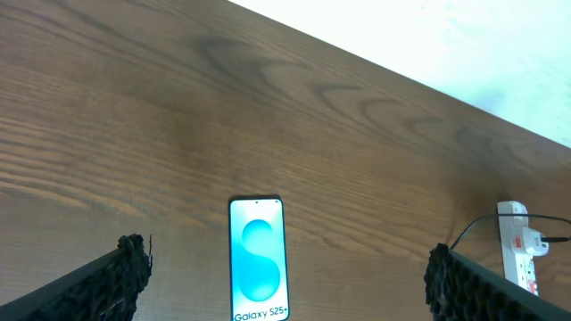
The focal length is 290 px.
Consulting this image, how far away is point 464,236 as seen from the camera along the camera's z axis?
1.766ft

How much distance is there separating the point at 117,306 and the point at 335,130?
1.401ft

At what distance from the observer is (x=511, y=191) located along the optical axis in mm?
630

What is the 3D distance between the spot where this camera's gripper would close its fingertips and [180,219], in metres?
0.295

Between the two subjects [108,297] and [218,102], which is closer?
[108,297]

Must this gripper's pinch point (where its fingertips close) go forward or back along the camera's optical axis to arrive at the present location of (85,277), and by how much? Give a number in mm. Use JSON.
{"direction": "back", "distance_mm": 26}

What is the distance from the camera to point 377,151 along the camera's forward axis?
504 mm

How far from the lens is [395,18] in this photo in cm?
45.0

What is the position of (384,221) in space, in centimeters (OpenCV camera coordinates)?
(15.8, 10.0, 47.5)

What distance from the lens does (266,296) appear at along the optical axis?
367 millimetres

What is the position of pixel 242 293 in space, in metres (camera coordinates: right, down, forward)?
(-0.057, 0.164, 0.357)

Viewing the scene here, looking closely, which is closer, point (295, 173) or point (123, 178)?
point (123, 178)

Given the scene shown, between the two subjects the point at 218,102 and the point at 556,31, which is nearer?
the point at 218,102

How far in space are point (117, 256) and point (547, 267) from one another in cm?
82.9

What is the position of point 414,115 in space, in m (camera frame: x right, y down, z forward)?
(0.246, -0.088, 0.563)

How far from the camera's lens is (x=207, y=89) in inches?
16.10

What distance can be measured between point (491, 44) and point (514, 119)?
304 millimetres

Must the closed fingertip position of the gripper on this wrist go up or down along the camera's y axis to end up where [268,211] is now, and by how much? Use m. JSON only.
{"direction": "down", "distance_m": 0.035}

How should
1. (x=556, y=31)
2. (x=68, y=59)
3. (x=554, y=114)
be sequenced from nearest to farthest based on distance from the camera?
(x=68, y=59), (x=556, y=31), (x=554, y=114)

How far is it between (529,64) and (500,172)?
23.3 centimetres

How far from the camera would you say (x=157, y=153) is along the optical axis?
1.193 feet

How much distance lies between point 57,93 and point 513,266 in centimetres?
77.9

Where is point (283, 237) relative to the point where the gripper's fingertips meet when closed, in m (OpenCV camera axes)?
(-0.005, 0.070, 0.298)

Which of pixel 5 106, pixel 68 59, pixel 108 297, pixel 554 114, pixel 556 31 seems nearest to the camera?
pixel 108 297

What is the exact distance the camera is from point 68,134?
1.086 feet

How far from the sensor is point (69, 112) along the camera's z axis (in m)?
0.336

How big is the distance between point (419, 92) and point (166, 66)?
1.551 feet
